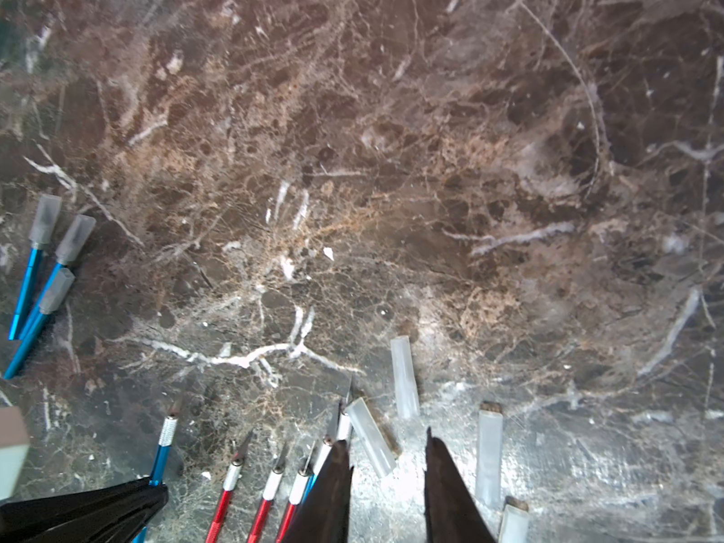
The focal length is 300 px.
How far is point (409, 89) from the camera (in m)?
0.166
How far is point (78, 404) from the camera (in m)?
0.270
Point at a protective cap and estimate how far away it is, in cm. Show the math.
Location: (79, 231)
Edges: (60, 263), (87, 216)
Span in pixels = √((87 − 60)² + (263 − 216)²) = 54 px
Real span ≈ 4.6 cm
Depth = focal length × real span / span in pixels = 300 × 4.6 / 54 = 25.6 cm
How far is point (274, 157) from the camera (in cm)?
19.5
